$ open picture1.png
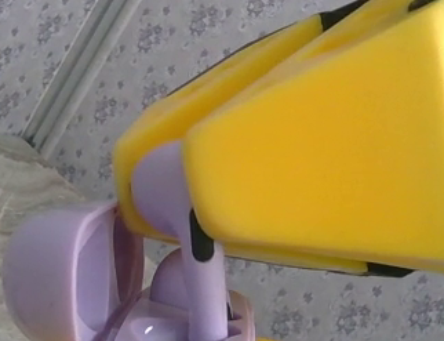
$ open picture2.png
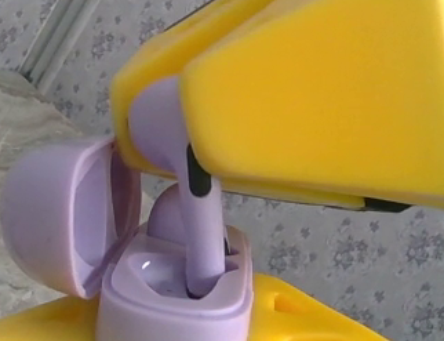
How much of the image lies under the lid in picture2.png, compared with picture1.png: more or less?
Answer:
more
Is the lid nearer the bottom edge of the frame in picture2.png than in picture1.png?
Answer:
no
